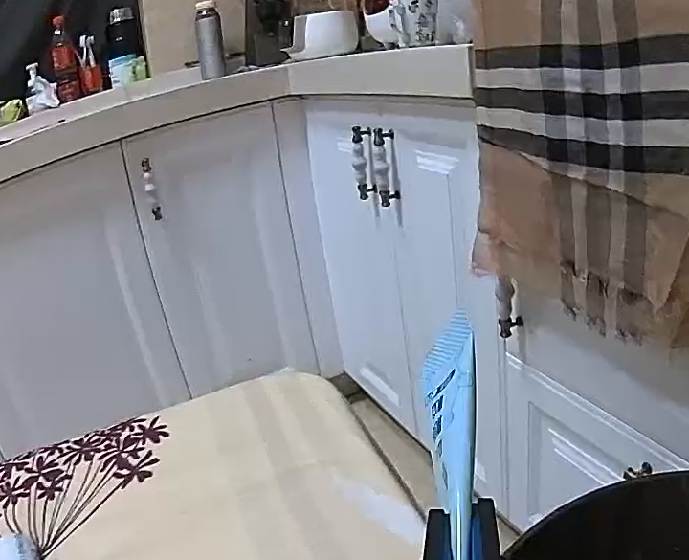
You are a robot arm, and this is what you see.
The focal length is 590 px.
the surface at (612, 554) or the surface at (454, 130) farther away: surface at (454, 130)
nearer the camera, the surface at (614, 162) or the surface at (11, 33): surface at (614, 162)
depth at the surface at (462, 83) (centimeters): 61
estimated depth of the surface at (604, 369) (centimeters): 57
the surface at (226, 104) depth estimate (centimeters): 105
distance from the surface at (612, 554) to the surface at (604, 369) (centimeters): 30
